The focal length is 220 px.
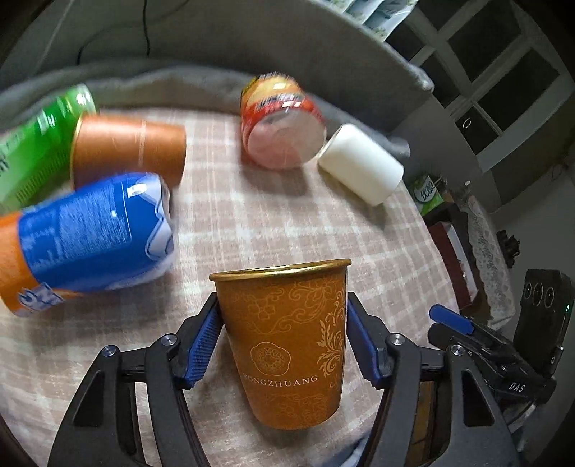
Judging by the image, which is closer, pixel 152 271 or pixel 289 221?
pixel 152 271

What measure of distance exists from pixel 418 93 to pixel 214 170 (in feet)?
1.327

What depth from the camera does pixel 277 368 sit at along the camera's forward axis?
0.252ft

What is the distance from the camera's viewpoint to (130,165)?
0.353ft

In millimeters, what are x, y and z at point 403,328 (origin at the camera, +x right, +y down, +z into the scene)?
(138, 103, 213)

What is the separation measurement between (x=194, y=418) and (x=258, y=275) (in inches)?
4.48

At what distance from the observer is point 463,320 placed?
6.44 inches

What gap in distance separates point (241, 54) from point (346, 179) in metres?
0.215

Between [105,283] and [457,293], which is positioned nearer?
[105,283]

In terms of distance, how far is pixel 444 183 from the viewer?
0.627m

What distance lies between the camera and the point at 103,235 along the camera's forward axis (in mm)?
76

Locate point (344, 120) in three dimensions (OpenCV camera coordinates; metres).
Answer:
(0.092, -0.180, 0.293)

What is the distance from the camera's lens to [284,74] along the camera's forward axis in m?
0.251

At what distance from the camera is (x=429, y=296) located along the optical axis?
267 mm

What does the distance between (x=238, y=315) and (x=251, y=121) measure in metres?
0.164

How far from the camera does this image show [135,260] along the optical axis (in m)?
0.088

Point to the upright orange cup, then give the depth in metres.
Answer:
(288, 345), 0.075 metres

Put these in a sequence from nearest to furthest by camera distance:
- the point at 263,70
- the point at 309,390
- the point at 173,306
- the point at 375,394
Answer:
the point at 309,390
the point at 173,306
the point at 375,394
the point at 263,70
